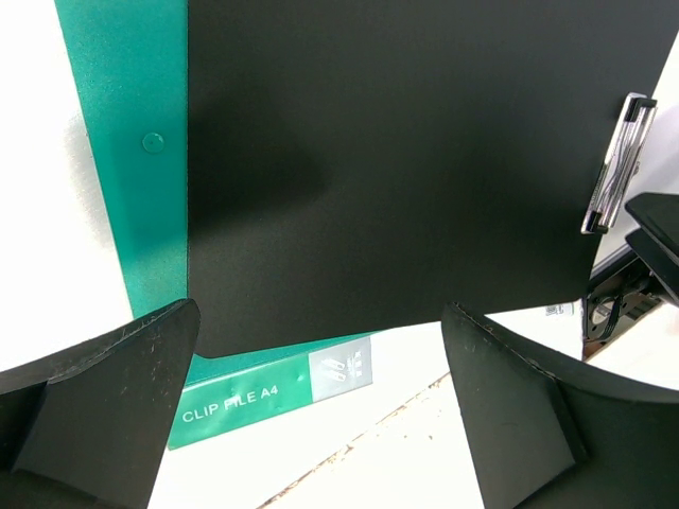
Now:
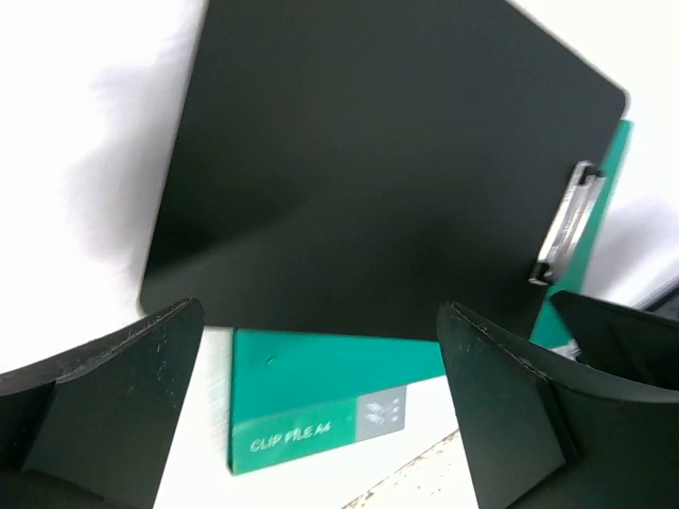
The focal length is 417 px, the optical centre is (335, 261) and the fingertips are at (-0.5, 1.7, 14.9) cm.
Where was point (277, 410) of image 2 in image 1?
[215, 376]
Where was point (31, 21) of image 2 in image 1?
out of view
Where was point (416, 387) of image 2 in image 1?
[384, 336]
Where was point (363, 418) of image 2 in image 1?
[320, 376]
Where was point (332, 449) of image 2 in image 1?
[284, 413]
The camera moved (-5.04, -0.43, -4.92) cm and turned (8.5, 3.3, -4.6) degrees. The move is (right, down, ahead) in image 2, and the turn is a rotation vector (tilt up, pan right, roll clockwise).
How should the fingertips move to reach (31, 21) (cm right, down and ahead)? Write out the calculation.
Match in image 1: out of view, so can't triangulate
Estimated depth ≈ 15.0 cm
Right of the camera ≈ -11.1 cm
Down from the camera ≈ -8.7 cm
Offset = (right, down, depth) - fingertips = (-11.1, -8.7, 15.0) - (-0.5, 1.7, 14.9) = (-10.6, -10.4, 0.1) cm
Between the fingers? no
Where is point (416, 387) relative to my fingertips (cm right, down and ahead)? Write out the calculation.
Match in image 1: (384, 336)
Lens distortion: small
Without the rotation = (384, 336) rotated by (-8.5, -3.3, 4.6) degrees = (352, 404)
Shift in x = 352 - 416 = -64 px
Pixels from centre = 352 - 335 = 17 px
Depth = (focal length × move right - pixels from centre × move ahead) / shift = (417 × (-5.04) - 17 × (-4.92)) / (-64) = (-2101.68 - (-83.64)) / (-64) = -2018.04 / (-64) = 31.5 cm
Right of the camera ≈ 6.2 cm
Down from the camera ≈ 9.7 cm
Offset = (right, down, depth) - fingertips = (6.2, 9.7, 31.5) - (-0.5, 1.7, 14.9) = (6.7, 8.0, 16.6) cm
Between the fingers? no
